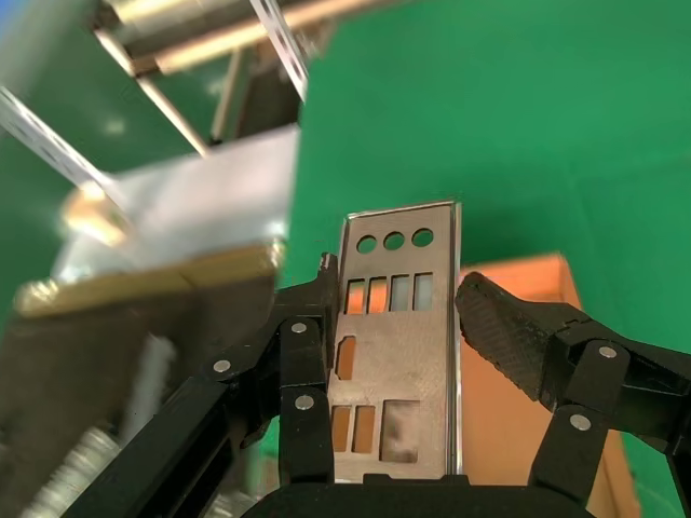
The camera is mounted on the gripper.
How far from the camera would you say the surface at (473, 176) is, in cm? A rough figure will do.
Around 44 centimetres
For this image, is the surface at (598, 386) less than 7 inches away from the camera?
Yes
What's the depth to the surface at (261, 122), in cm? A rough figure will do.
Around 122 centimetres
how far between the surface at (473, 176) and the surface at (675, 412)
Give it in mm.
Around 359 millimetres
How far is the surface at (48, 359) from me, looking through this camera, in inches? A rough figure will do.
Around 24 inches
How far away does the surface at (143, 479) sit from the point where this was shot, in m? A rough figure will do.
Around 0.08 metres
